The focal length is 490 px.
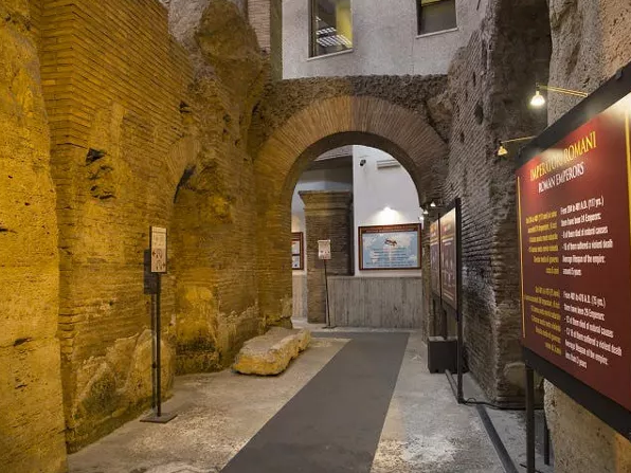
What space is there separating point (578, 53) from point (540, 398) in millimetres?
3862

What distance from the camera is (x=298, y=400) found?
563 cm

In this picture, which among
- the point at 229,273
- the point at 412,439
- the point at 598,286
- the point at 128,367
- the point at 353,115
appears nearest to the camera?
the point at 598,286

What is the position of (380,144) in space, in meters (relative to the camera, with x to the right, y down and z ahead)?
(1.34, -1.87, 9.92)

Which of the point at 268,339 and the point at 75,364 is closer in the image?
the point at 75,364

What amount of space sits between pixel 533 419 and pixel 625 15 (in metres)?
2.23

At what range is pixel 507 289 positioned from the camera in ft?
16.8

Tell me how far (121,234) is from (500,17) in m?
4.53

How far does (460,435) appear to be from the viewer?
168 inches

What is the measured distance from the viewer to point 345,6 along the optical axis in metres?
15.6

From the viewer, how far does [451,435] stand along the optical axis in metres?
4.29

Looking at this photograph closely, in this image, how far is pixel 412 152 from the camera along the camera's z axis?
9062mm

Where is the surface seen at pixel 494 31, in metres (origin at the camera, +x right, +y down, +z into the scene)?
(1.94, -2.21, 5.20)

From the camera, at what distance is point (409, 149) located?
9.10 m

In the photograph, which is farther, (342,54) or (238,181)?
(342,54)

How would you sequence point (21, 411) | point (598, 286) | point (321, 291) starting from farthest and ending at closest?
point (321, 291)
point (21, 411)
point (598, 286)

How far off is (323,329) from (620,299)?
11185 mm

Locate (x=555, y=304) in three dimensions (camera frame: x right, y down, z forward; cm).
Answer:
(111, 31, 219)

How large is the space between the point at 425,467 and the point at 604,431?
176cm

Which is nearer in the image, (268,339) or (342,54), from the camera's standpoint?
(268,339)

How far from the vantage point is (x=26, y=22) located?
12.6ft

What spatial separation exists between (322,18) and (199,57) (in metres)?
9.95

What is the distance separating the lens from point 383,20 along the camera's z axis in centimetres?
1419
